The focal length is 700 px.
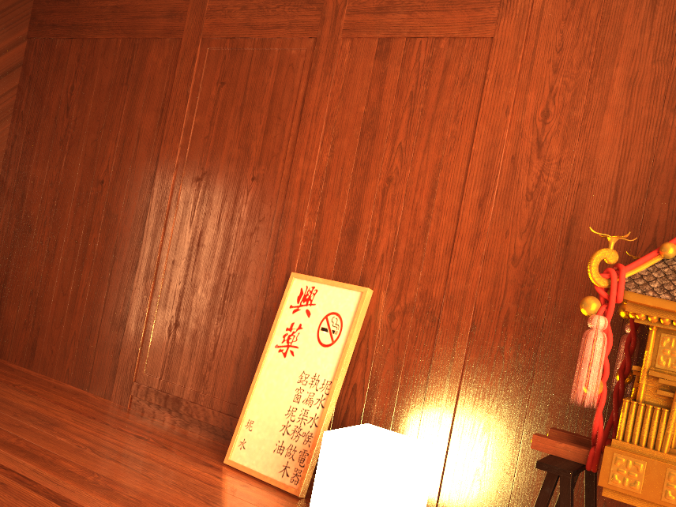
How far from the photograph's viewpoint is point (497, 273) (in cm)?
246

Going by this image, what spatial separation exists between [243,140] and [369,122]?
2.17ft

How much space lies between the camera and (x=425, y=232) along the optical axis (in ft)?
8.64

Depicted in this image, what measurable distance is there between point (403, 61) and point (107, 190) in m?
1.73

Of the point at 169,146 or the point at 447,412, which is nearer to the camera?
the point at 447,412

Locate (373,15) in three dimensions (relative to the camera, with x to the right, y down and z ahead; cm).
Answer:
(14, -97, 287)

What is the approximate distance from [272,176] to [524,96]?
1.15 metres

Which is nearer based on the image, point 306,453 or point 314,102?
point 306,453

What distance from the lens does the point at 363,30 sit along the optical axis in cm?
288

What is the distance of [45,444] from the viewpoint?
8.66ft

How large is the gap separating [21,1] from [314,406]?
3.01 meters

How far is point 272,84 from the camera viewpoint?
3.13 m

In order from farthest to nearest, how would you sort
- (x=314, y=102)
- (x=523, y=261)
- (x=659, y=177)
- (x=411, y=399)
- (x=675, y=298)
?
1. (x=314, y=102)
2. (x=411, y=399)
3. (x=523, y=261)
4. (x=659, y=177)
5. (x=675, y=298)

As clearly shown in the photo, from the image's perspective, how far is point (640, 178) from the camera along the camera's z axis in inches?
87.8

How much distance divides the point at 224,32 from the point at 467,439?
2.14m

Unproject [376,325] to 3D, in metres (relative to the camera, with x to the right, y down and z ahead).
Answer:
(0.15, 0.28, 2.70)

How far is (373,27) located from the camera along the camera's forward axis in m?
2.86

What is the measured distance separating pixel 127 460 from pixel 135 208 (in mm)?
1341

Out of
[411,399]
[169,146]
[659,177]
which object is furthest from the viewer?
[169,146]

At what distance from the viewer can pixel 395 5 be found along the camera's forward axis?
2815 millimetres

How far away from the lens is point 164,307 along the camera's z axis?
333cm

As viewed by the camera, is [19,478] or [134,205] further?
[134,205]

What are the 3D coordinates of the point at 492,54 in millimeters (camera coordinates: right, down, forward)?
(571, -737, 2558)
